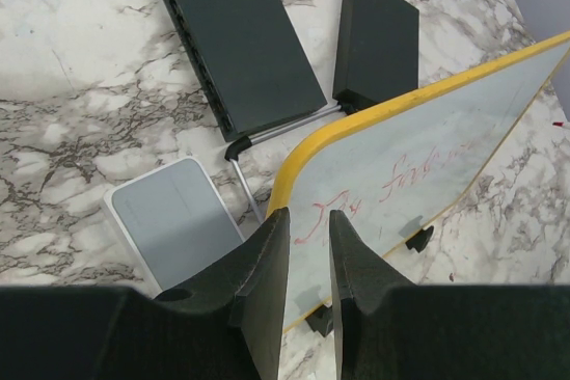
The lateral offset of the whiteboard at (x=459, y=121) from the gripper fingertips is 8.7 cm to the right.
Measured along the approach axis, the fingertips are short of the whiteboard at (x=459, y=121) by 9.8 cm.
